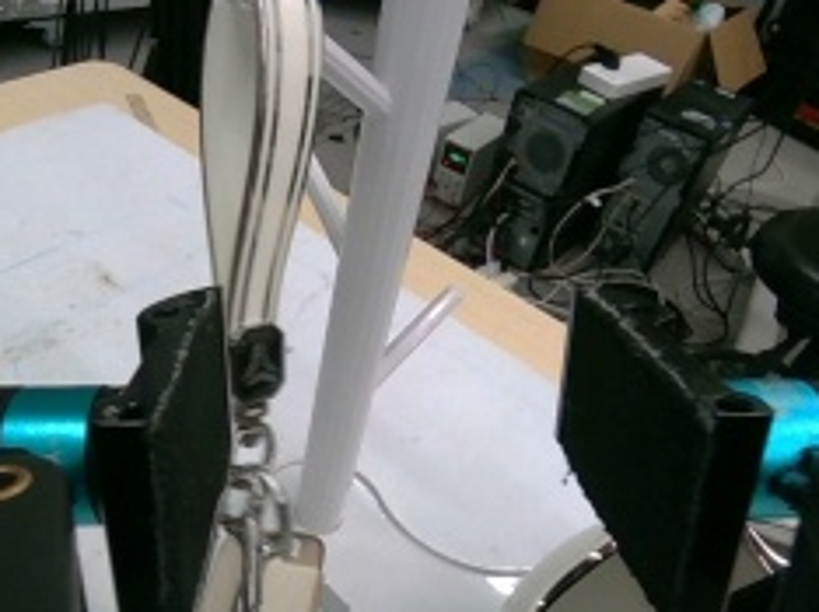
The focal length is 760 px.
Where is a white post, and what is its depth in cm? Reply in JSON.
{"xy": [379, 215], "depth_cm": 20.9}
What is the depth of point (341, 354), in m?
0.244
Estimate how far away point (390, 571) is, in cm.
29.8
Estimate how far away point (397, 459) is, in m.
0.357
